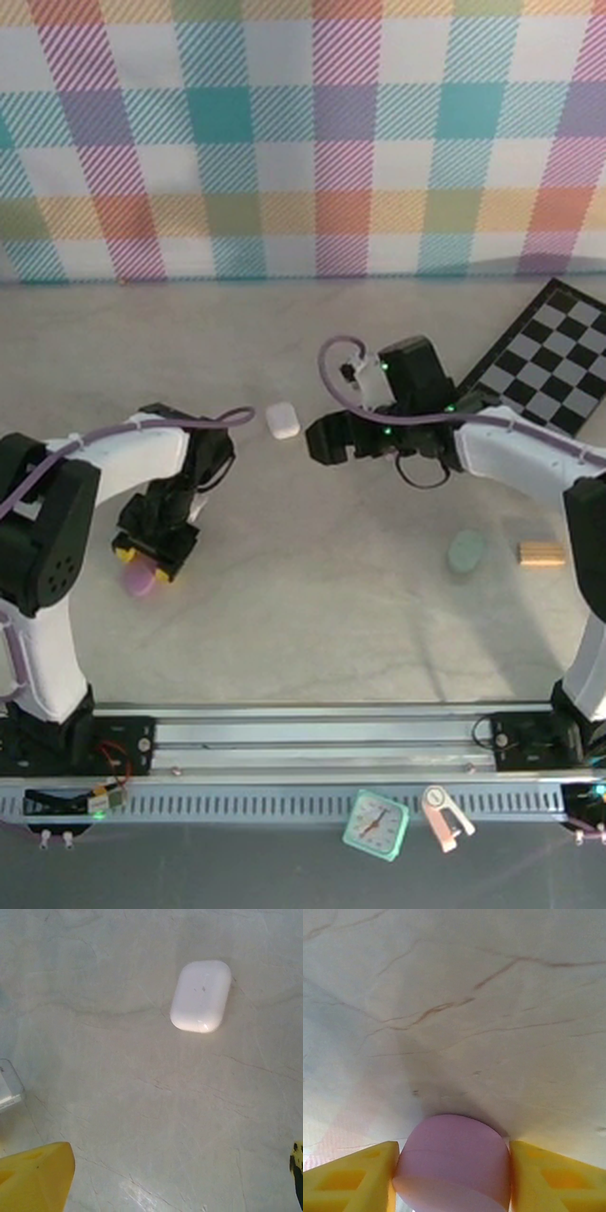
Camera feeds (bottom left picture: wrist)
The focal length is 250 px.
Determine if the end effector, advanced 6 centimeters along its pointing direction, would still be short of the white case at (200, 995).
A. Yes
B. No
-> A
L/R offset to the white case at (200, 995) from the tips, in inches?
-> Right: 0.6 inches
